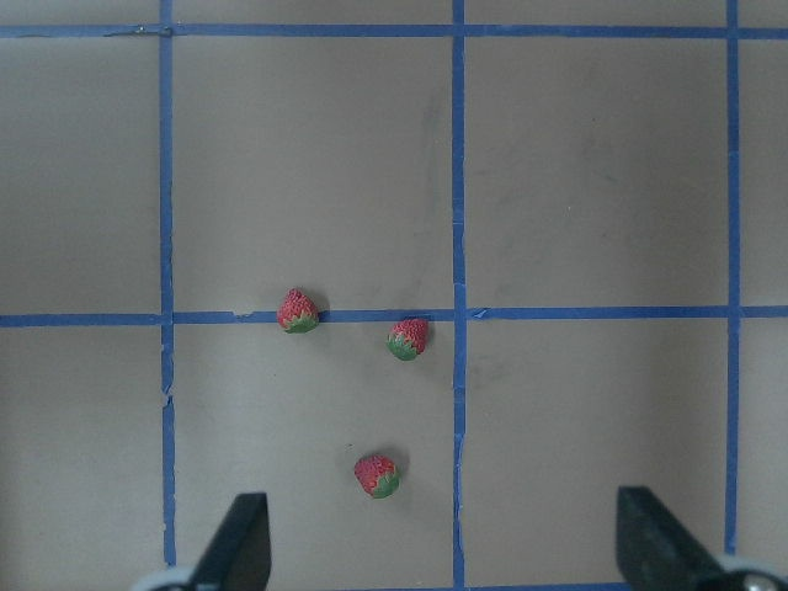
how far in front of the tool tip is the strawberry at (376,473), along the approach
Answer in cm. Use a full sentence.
Counting only the direction the gripper points, the strawberry at (376,473) is ahead of the jaw tips by 28.6 cm.
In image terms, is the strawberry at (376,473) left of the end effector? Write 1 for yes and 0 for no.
1
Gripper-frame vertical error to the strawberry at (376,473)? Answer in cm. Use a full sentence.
In the gripper frame, the vertical correction needed to align with the strawberry at (376,473) is 11.3 cm down.
